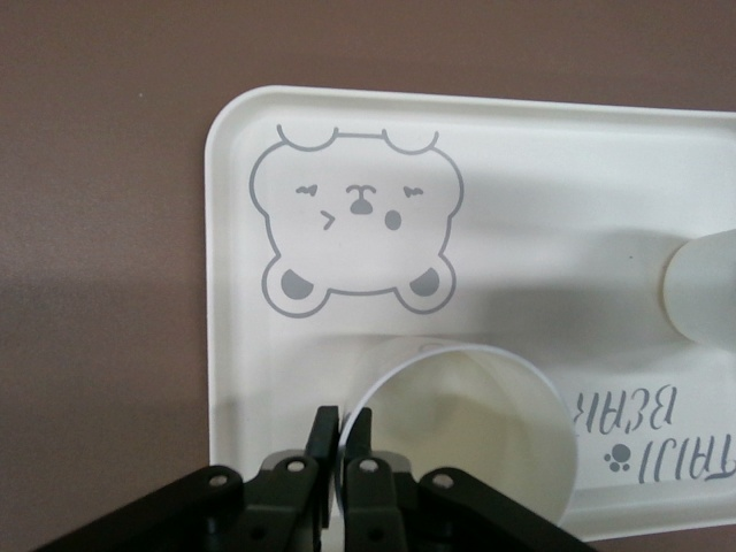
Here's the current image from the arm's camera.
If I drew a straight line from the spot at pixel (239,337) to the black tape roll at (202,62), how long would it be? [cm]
No black tape roll visible.
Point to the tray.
(552,184)
